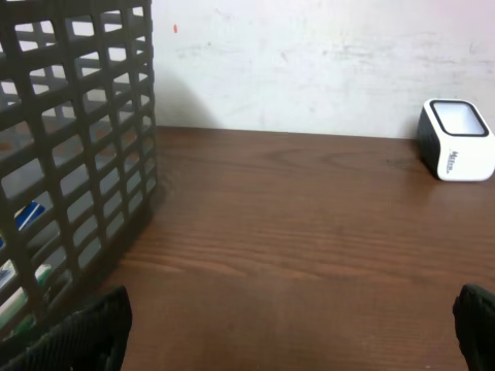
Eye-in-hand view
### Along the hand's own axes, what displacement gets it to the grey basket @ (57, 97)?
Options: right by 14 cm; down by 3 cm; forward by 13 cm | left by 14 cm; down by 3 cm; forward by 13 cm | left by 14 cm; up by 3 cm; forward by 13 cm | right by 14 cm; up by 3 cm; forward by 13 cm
left by 14 cm; up by 3 cm; forward by 13 cm

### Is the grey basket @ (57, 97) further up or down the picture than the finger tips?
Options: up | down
up

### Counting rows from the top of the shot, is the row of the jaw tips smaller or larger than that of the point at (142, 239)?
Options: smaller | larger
larger

